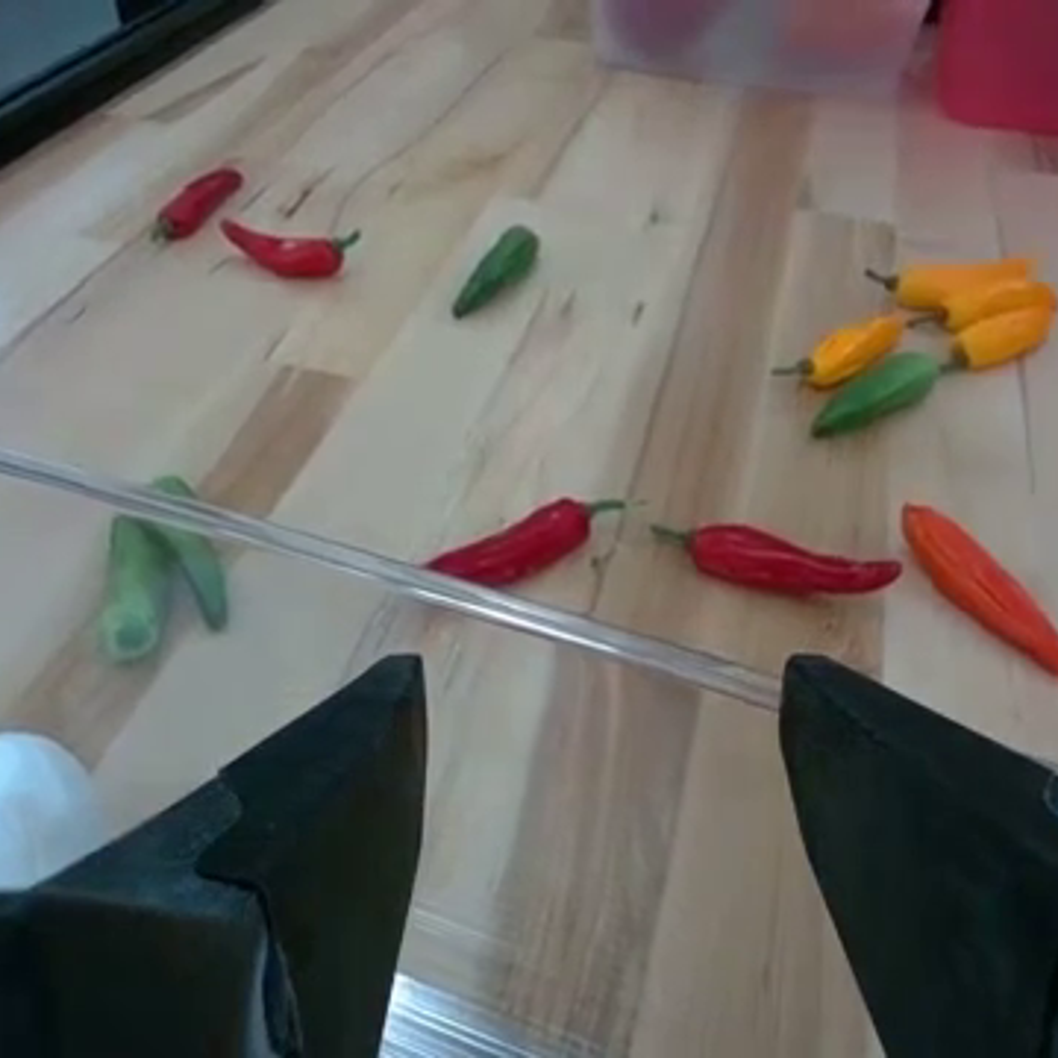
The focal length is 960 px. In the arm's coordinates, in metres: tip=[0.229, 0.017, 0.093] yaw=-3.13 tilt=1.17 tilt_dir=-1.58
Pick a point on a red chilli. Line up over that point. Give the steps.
Red chilli: at (545, 539)
Going straight down, the gripper lands at: (549, 1038)
Offset right in the picture ~ 0.001 m
Offset up in the picture ~ 0.124 m
Picture right, in the arm's axes = (cos(yaw), sin(yaw)) = (cos(-3.13), sin(-3.13)) = (-1.000, -0.012)
Picture up, in the arm's axes = (-sin(yaw), cos(yaw)) = (0.012, -1.000)
Move = offset right * picture right + offset up * picture up = 0.001 * (-1.000, -0.012) + 0.124 * (0.012, -1.000) = (0.000, -0.124) m
New position = tip + move = (0.229, 0.017) + (0.000, -0.124) = (0.229, -0.107) m
Distance to move = sqrt(0.000**2 + (-0.124)**2) = 0.124 m
Lined up before moving (within 0.02 m)? 0.124 >= 0.02, so no
